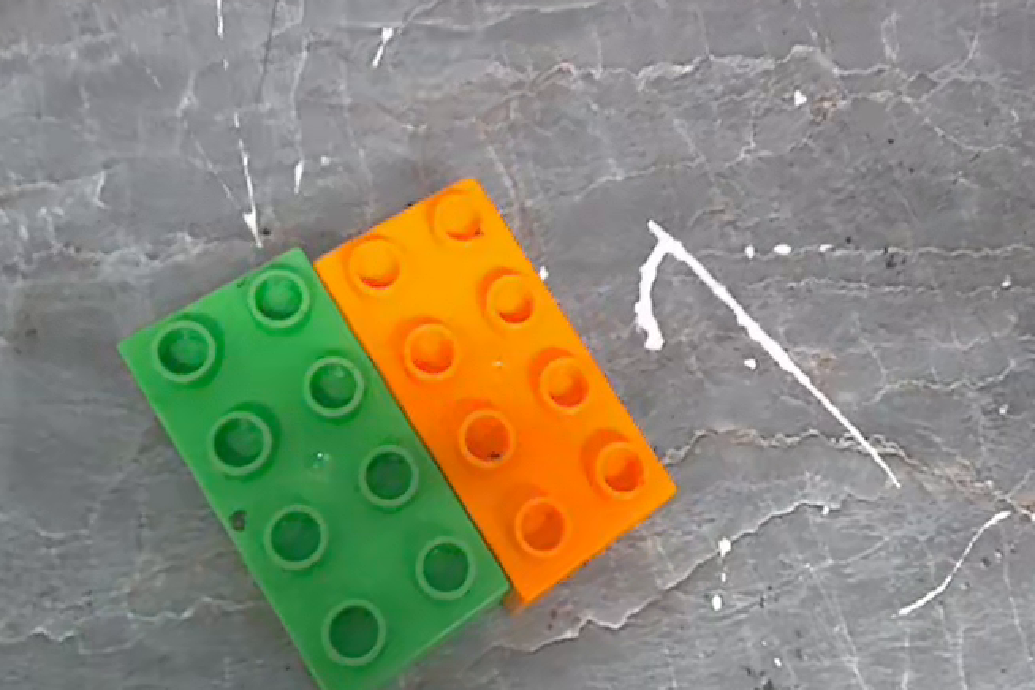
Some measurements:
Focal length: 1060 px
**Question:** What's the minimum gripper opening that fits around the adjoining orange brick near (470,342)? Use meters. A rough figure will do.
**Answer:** around 0.03 meters

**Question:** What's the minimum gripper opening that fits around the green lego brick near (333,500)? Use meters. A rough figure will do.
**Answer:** around 0.03 meters

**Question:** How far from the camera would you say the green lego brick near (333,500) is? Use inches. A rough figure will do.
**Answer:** around 6 inches

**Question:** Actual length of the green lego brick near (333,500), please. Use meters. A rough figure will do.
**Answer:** around 0.06 meters

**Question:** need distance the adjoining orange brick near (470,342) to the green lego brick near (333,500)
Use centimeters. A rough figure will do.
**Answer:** around 3 centimeters

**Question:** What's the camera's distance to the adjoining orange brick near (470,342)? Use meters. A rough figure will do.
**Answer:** around 0.18 meters

